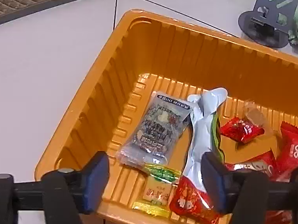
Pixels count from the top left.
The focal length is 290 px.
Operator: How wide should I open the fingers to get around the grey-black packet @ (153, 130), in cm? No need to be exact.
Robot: ~4 centimeters
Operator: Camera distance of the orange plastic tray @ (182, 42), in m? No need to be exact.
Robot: ~0.32 meters
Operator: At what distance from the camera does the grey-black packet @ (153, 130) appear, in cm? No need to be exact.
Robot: ~27 centimeters
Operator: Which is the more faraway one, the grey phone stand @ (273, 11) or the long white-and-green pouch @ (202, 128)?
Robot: The grey phone stand
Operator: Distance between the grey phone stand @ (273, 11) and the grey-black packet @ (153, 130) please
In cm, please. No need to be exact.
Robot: ~25 centimeters
